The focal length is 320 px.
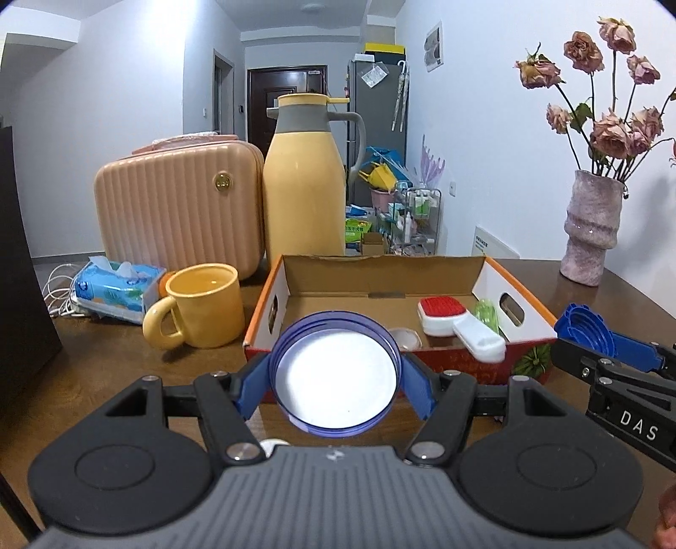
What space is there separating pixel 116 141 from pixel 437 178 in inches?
108.98

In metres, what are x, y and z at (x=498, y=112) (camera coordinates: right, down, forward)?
(0.750, -0.786, 1.175)

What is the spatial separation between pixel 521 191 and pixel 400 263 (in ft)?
3.193

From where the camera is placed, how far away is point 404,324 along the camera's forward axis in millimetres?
422

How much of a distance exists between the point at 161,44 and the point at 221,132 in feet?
5.443

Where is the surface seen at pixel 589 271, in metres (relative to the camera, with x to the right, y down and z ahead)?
(0.540, -0.021, 0.518)

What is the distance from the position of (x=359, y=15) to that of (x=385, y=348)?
4376 mm

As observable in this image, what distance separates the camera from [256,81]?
12.720ft

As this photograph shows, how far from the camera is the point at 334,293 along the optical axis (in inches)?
19.12

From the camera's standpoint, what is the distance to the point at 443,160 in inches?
75.25

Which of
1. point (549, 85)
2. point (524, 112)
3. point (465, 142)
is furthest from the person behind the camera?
point (465, 142)

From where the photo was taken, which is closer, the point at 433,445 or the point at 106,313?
the point at 433,445

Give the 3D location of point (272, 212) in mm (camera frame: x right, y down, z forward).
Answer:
(-101, -109, 481)

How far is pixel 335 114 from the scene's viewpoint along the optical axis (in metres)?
0.456

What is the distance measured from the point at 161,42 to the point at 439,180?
2.627 m

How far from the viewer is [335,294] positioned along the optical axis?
1.596 feet

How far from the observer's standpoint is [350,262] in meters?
0.465

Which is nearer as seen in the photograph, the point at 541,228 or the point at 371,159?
the point at 541,228

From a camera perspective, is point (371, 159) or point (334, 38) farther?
point (334, 38)

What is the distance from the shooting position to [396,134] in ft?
9.064

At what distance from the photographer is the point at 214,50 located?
257.6 centimetres

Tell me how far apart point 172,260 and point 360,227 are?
2.361 m

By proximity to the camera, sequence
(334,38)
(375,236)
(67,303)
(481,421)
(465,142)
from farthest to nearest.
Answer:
(334,38), (375,236), (465,142), (67,303), (481,421)
